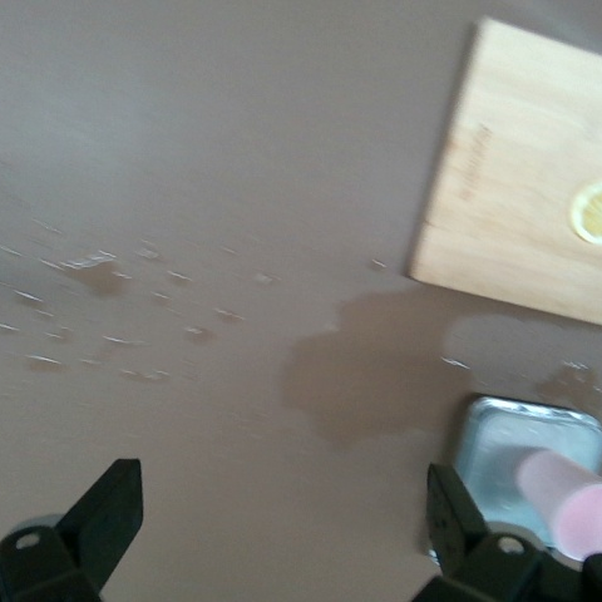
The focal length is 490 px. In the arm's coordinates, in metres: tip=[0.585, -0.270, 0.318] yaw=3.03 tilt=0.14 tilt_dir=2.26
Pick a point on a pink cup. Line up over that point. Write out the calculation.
Pink cup: pixel (590, 514)
Spot straight below the gripper: (273, 310)
Offset right in the image ≈ 0.267 m
Offset up in the image ≈ -0.169 m
Image right, in the arm's axes = (cos(yaw), sin(yaw)) = (cos(3.03), sin(3.03)) = (-0.994, 0.111)
Image up, in the arm's axes = (-sin(yaw), cos(yaw)) = (-0.111, -0.994)
Move = offset right × image right + offset up × image up = 0.267 × (-0.994, 0.111) + (-0.169) × (-0.111, -0.994) = (-0.247, 0.198) m
Goal = tip + move = (0.585, -0.270) + (-0.247, 0.198) = (0.338, -0.072) m
Length of the move = √((-0.247)² + 0.198²) = 0.317 m
Lined up before the move (within 0.02 m)? 0.317 ≥ 0.02, so no
